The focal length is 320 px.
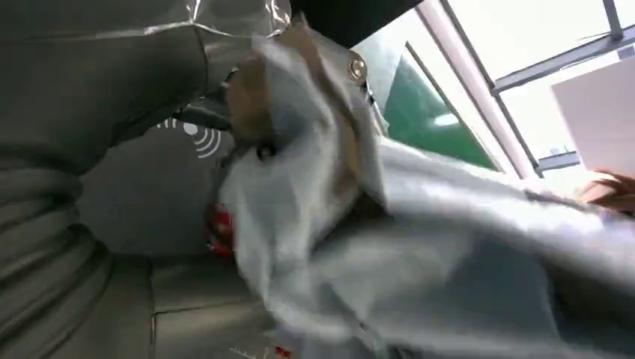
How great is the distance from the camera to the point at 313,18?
0.344 meters

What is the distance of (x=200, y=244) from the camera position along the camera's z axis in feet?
0.810
